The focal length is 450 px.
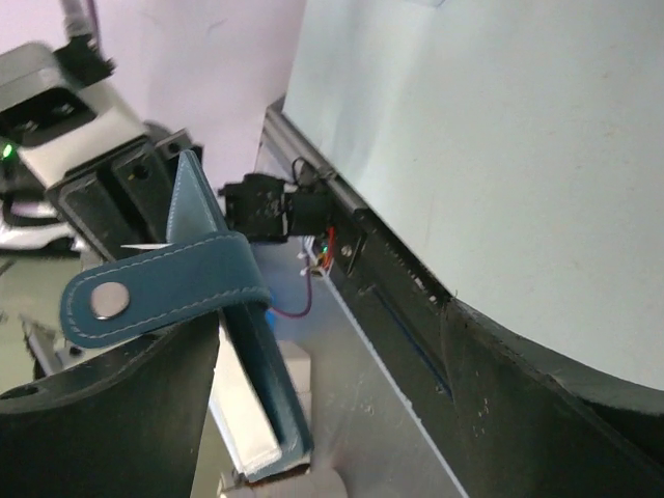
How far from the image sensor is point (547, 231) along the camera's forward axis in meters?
0.342

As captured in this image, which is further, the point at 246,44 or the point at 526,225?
the point at 246,44

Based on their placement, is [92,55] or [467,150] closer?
[92,55]

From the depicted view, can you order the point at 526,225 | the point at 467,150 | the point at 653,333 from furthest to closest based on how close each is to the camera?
the point at 467,150 → the point at 526,225 → the point at 653,333

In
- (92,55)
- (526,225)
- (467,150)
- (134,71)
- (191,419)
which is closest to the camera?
(191,419)

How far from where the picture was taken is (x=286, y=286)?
2.517 ft

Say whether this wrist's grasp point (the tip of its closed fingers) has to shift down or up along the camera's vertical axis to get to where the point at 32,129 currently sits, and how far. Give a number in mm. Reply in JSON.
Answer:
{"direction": "up", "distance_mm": 74}

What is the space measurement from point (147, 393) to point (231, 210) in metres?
0.464

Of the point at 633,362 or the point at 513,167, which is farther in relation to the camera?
the point at 513,167

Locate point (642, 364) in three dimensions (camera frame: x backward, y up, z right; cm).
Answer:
(-28.4, -7.4, 20.0)

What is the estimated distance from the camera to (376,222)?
546mm

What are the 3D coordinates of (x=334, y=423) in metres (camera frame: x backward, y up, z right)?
(-0.640, -0.252, 0.004)

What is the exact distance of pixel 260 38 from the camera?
2.470ft

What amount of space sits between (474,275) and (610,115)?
6.61 inches

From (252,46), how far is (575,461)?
2.635 ft

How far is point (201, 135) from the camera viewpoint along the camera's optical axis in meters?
0.814

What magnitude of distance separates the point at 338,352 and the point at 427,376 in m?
0.187

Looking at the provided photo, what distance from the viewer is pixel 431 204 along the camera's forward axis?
0.455 m

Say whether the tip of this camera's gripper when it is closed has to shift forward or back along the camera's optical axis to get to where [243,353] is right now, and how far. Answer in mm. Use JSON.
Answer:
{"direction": "back", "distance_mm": 22}

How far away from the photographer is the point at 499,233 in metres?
0.381

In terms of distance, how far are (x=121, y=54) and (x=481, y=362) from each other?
0.754 m

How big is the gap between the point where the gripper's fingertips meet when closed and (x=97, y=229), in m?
0.139

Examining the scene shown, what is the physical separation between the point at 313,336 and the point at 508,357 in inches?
23.93

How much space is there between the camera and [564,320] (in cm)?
33.0

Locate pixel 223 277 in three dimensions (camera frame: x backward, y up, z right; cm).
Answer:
(-11.8, -0.8, -2.9)

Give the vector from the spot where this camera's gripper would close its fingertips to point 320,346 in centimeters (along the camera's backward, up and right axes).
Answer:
(-52.3, -12.8, -1.7)

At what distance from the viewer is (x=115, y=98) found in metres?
0.226
